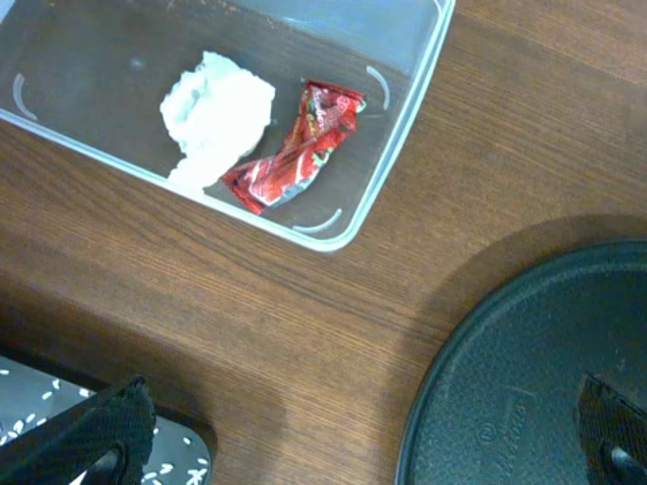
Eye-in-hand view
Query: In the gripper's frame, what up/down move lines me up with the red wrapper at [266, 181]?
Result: 2.0 cm down.
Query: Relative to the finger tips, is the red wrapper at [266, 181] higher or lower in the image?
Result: Higher.
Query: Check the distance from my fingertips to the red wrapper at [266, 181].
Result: 22.6 cm.
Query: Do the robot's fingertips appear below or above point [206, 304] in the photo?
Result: Below.
